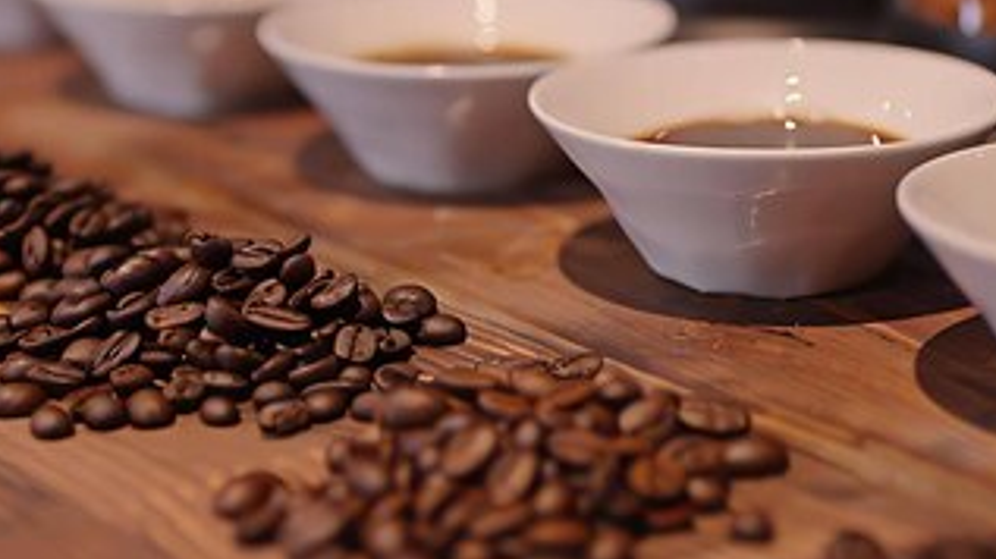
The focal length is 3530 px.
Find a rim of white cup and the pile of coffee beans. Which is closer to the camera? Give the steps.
Rim of white cup: pixel (460, 70), depth ≈ 79.6 cm
Pile of coffee beans: pixel (504, 478), depth ≈ 63.9 cm
Comparison: 63.9 < 79.6
Closer: pile of coffee beans
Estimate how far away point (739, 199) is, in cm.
72.1
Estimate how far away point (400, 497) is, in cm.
63.9
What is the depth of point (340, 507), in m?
0.638
